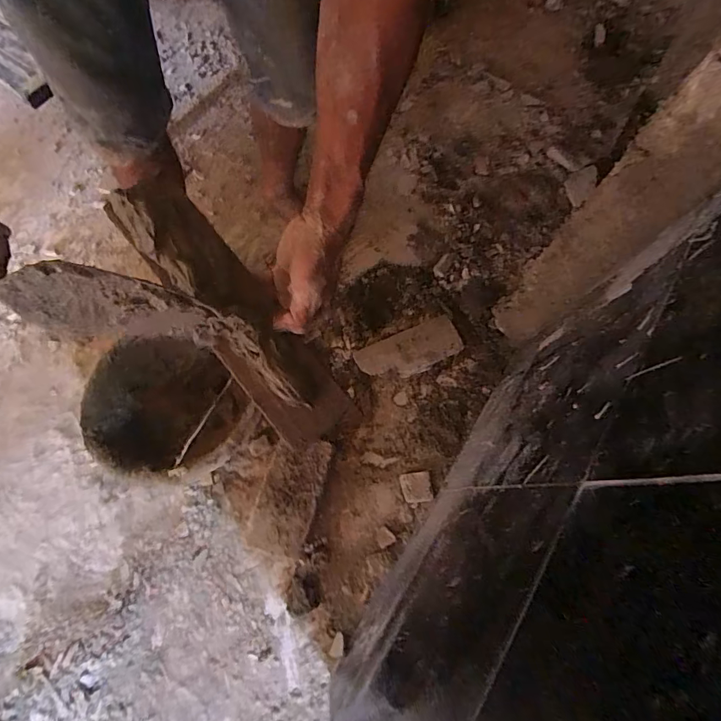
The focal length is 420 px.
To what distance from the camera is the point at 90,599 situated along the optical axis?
66.4 cm

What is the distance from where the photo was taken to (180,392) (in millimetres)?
708

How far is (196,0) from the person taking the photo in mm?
1019

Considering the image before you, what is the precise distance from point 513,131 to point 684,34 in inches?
14.53

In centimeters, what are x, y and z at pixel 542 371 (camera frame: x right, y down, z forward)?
(23.0, 0.9, 56.1)

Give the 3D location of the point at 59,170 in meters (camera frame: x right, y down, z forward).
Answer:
(-0.703, -0.446, 0.889)

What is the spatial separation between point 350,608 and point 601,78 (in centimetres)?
126.6

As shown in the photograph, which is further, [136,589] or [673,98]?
[136,589]

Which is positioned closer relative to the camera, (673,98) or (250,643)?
(673,98)

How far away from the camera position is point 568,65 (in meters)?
1.040

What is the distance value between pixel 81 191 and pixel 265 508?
2.624ft

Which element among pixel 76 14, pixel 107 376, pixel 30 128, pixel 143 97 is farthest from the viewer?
pixel 30 128

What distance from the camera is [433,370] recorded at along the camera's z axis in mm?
801

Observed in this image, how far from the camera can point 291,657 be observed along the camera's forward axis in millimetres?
667

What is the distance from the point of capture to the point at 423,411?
77.3 centimetres

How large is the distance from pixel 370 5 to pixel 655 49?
102.6cm

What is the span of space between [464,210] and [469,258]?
12.2 cm

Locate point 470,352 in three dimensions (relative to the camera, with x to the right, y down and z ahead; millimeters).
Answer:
(204, -21, 813)

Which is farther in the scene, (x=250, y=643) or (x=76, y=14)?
(x=250, y=643)

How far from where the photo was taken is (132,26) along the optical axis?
1.344 feet

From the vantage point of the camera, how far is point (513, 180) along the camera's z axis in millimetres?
916

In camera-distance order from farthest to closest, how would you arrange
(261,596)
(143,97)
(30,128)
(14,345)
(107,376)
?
(30,128)
(14,345)
(261,596)
(107,376)
(143,97)

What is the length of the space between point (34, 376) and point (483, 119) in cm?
111.0
